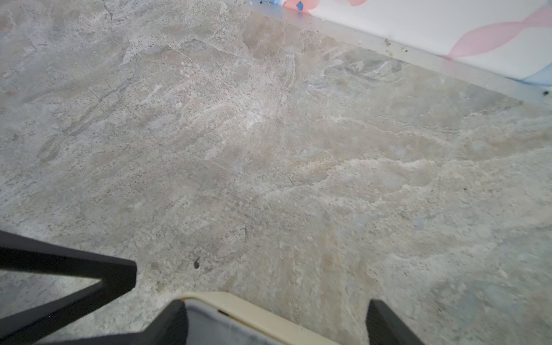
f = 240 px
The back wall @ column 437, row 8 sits 21.2 cm from the camera.
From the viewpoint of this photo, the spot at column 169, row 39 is 24.6 cm away.
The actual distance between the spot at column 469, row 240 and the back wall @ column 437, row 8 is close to 18.7 cm.
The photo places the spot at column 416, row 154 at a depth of 18.7 cm.
